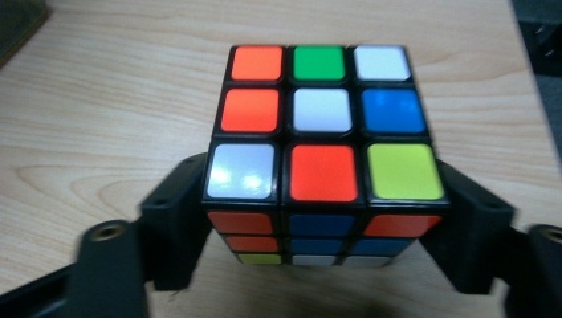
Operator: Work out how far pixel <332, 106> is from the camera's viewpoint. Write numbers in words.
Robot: Seven centimetres
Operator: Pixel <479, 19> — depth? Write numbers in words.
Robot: Nineteen centimetres
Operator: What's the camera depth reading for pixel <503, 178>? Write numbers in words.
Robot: Thirteen centimetres
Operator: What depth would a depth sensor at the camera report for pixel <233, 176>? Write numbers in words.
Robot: Six centimetres
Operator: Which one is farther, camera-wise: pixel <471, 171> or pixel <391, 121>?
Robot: Pixel <471, 171>
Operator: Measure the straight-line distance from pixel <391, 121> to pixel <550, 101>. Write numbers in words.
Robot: One hundred twenty-five centimetres
